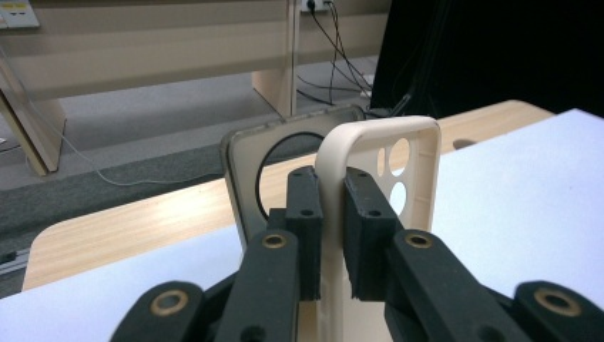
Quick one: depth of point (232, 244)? 11.2 inches or so.
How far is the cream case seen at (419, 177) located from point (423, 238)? The distance is about 4.3 inches.
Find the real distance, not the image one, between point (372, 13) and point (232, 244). Approximately 65.5 inches.
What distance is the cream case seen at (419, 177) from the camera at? Approximately 6.9 inches.
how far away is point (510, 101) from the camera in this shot Depth: 23.9 inches.
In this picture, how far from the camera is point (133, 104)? Its depth is about 75.3 inches.
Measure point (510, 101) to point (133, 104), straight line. Around 78.0 inches, point to point.
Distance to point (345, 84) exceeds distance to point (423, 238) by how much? Close to 79.6 inches.
